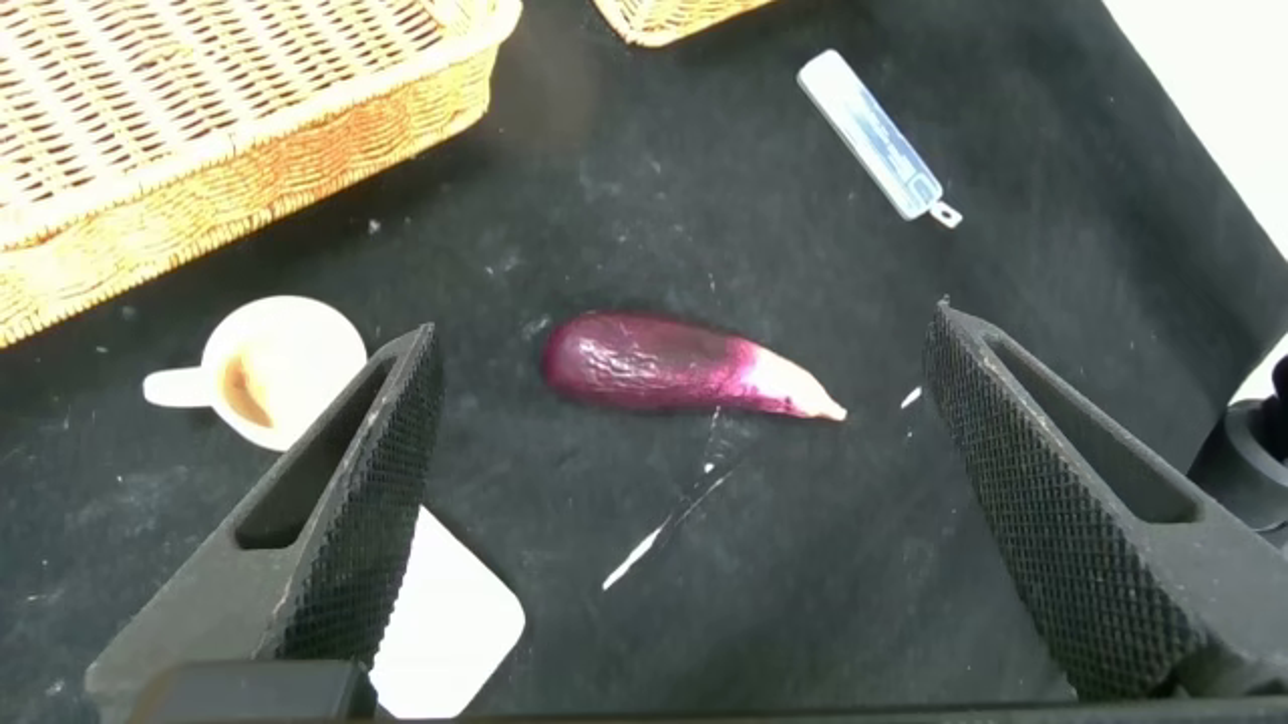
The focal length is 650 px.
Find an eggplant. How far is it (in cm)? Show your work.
Position in the image: (685, 367)
Opposite edges: (693, 408), (697, 326)
Size in the image = √((697 - 693)² + (408 - 326)²) = 82 px
Actual size ≈ 4.0 cm
Depth = focal length · actual size / size in the image = 650 · 4.0 / 82 = 31.7 cm
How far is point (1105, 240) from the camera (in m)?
0.514
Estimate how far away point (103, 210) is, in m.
0.208
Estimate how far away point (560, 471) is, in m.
0.304
